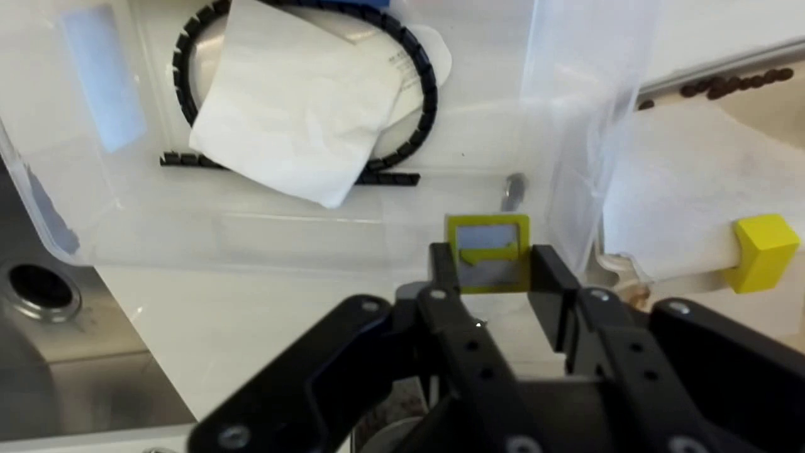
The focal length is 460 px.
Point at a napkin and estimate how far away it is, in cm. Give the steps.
Location: (295, 107)
Endpoints: (217, 71), (374, 144)
Apparent size = √((374 − 217)² + (144 − 71)²) = 173 px
True size ≈ 12.2 cm
Depth = focal length × true size / apparent size = 460 × 12.2 / 173 = 32.4 cm
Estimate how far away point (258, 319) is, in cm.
46.1
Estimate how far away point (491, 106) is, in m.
0.339
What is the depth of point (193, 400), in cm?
54.1
